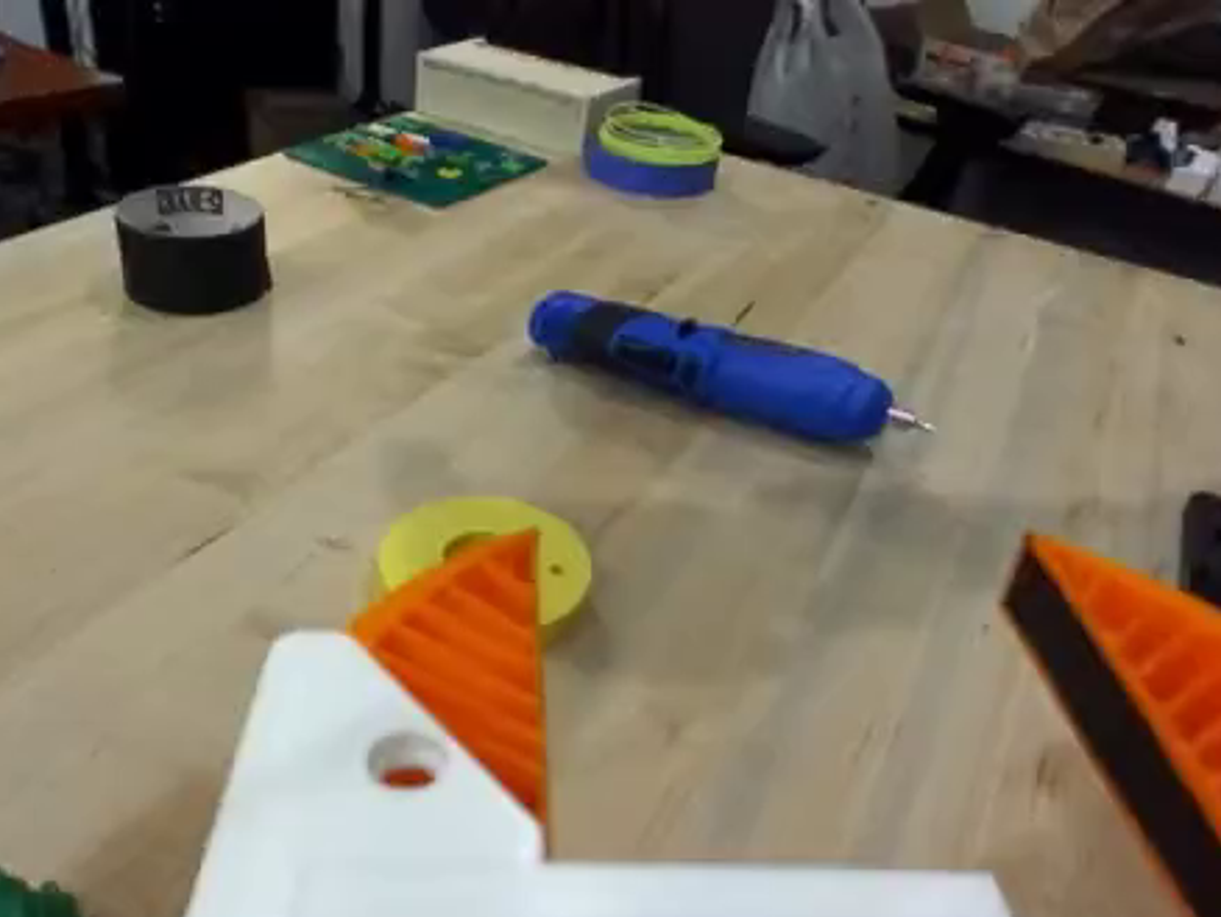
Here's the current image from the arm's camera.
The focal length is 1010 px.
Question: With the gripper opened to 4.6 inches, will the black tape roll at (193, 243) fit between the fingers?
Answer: yes

